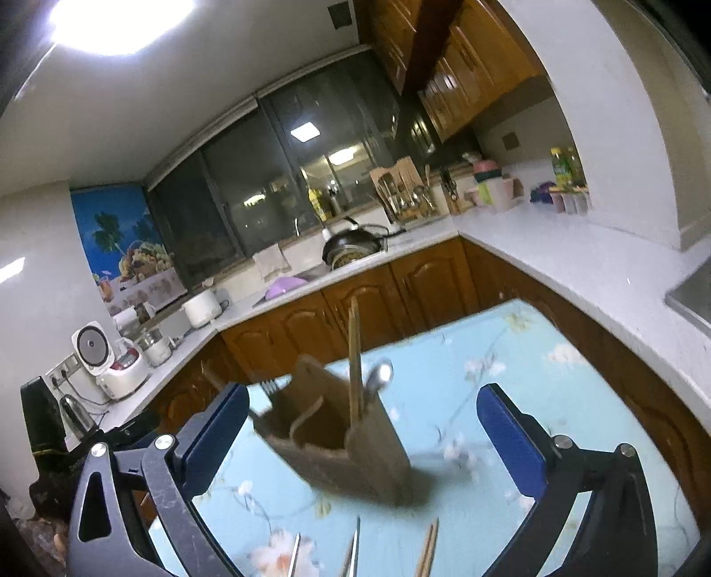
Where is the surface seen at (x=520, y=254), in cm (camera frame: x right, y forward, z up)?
(40.9, 61.1, 13.1)

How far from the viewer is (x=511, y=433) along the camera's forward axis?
0.07 metres

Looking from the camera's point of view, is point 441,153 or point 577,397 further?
point 441,153

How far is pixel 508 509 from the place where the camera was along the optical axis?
0.617ft

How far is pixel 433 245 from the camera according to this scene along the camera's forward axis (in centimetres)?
119.9

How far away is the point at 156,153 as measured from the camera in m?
1.50

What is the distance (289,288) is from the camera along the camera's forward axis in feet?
4.93

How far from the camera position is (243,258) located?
6.599ft

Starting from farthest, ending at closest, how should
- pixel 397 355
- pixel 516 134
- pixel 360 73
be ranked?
pixel 360 73
pixel 516 134
pixel 397 355

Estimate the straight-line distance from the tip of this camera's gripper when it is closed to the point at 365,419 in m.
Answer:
0.13

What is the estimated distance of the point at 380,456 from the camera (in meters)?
0.24

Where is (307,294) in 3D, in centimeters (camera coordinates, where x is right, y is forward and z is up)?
(-26.2, 133.3, 5.1)

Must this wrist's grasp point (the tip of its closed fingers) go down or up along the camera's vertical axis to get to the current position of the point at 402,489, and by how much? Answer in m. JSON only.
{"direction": "down", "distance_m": 0.183}

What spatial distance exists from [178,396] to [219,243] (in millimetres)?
1377

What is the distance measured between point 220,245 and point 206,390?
4.174 ft

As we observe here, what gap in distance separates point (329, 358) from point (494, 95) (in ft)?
4.80

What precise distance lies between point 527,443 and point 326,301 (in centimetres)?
129.7

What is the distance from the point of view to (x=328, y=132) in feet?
5.43

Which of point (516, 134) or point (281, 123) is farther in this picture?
point (281, 123)

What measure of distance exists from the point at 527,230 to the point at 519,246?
15.1 cm

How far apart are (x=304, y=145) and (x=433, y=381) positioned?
1871mm

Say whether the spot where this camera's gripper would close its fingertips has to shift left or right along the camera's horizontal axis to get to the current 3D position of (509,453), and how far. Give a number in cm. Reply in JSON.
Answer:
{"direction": "right", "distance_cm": 5.0}

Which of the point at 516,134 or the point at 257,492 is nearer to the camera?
the point at 257,492

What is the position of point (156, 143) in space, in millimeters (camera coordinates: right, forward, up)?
(-1565, 1371, 1238)

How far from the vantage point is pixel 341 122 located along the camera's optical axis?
5.314ft

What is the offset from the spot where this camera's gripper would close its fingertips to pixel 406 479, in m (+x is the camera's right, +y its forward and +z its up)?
(0.055, 0.153, -0.176)

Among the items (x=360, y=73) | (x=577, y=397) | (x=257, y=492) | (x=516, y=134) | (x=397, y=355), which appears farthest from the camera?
(x=360, y=73)
